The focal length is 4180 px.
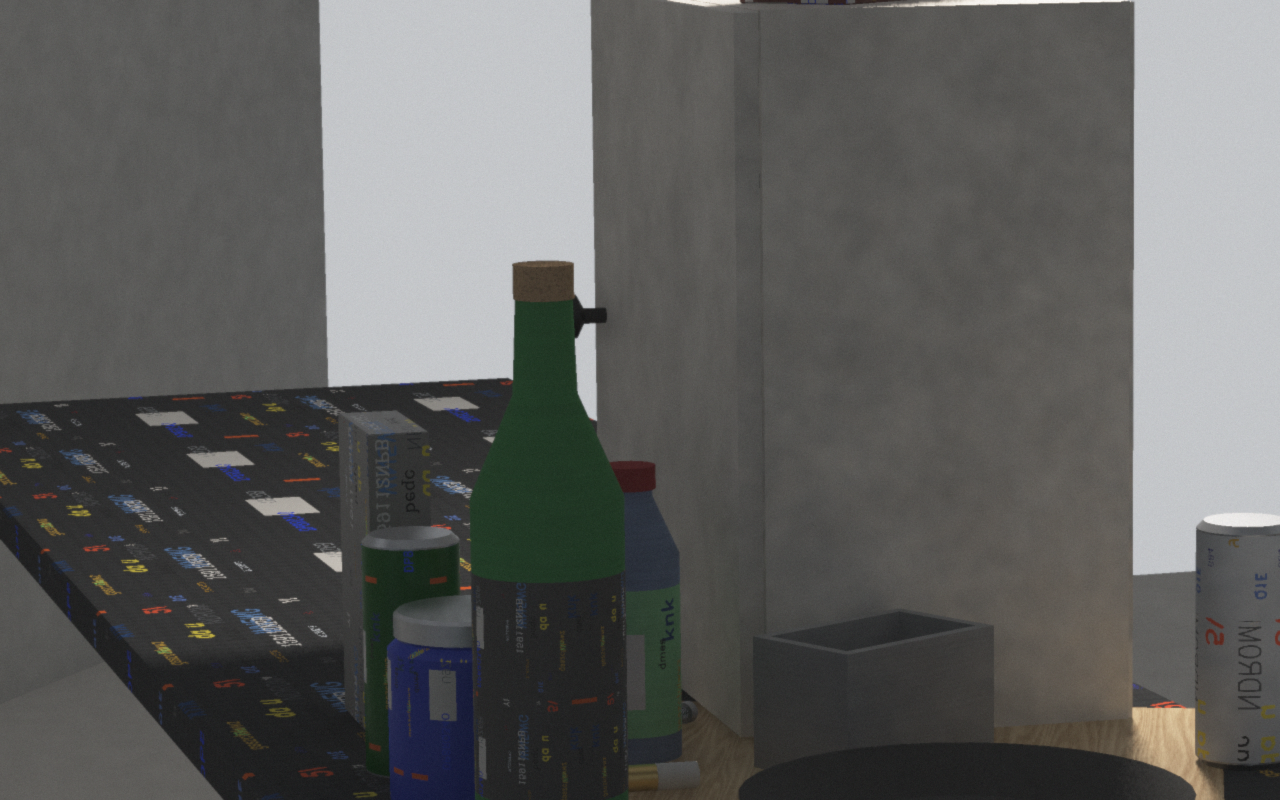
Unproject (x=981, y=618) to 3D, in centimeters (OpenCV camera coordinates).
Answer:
(19.4, 12.4, 236.9)

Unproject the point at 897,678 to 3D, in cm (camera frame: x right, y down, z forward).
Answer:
(13.9, 15.0, 225.2)

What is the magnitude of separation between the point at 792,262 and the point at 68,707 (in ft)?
13.534

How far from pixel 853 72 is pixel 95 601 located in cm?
76.2

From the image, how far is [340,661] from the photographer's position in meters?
2.594

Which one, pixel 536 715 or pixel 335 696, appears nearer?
pixel 536 715

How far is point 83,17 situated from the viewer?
649.5 centimetres

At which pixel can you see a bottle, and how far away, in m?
(548, 575), 2.019 m

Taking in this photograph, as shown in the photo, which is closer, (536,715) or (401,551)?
(536,715)

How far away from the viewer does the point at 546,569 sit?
201.8 cm

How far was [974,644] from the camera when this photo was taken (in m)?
2.290

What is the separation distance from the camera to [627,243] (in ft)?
8.434

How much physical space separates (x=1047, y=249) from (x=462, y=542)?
780 millimetres

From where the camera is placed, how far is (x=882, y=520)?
2.348m

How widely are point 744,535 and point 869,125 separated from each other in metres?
0.239

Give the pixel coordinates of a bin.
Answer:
(871,684)

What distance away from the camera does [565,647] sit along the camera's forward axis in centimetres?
202.4

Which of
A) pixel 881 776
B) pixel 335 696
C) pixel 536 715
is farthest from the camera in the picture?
pixel 335 696

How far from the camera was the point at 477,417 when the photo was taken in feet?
11.979
